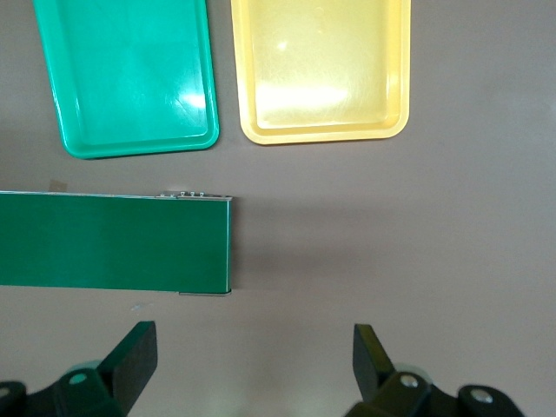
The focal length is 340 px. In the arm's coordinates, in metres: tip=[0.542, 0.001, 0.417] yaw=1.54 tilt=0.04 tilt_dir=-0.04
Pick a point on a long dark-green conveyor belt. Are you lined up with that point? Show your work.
Long dark-green conveyor belt: at (114, 239)
Spot straight below the gripper: (271, 206)
Gap right in the picture ≈ -0.241 m
Gap up in the picture ≈ -0.039 m
Picture right, in the arm's axes = (cos(yaw), sin(yaw)) = (cos(1.54), sin(1.54)) = (0.031, 1.000)
Picture up, in the arm's axes = (-sin(yaw), cos(yaw)) = (-1.000, 0.031)
Move = gap right × picture right + gap up × picture up = -0.241 × (0.031, 1.000) + (-0.039) × (-1.000, 0.031) = (0.032, -0.242) m
Goal = tip + move = (0.542, 0.001) + (0.032, -0.242) = (0.574, -0.241) m
Length of the move = √(0.032² + (-0.242)²) = 0.244 m
Lined up (within 0.02 m)? 0.244 ≥ 0.02, so no
